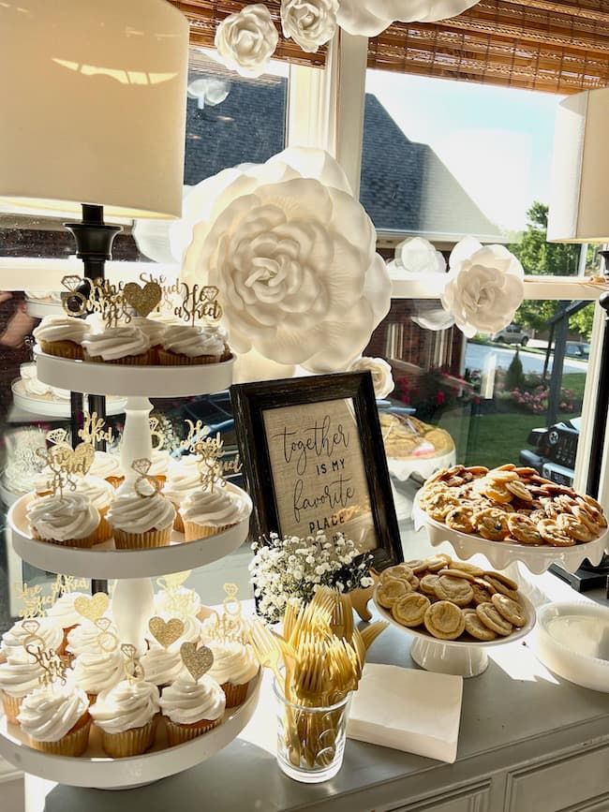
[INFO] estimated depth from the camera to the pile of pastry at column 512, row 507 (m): 1.540
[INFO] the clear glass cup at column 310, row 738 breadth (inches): 3.0
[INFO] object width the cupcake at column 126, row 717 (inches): 2.6
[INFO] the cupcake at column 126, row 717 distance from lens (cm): 110.1
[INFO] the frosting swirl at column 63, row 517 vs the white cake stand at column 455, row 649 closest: frosting swirl
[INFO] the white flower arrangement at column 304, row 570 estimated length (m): 0.150
